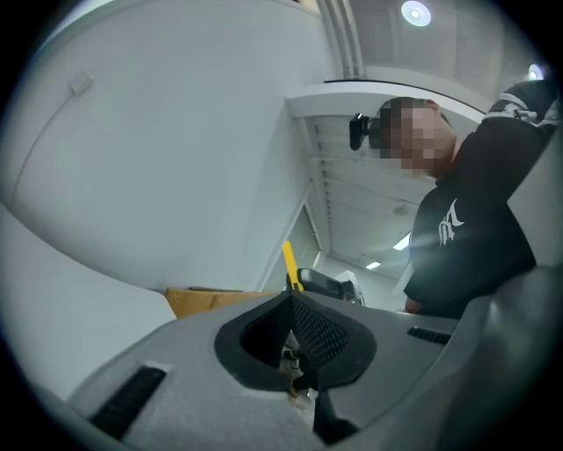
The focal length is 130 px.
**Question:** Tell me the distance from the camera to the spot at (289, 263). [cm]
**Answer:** The spot at (289, 263) sits about 18.4 cm away.

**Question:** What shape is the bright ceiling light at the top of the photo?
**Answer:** Round

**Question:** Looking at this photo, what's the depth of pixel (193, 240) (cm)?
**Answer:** That's 70.2 cm.

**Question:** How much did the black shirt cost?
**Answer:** Can't tell from the photo

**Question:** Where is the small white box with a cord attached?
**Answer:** It is on the white wall at the left.

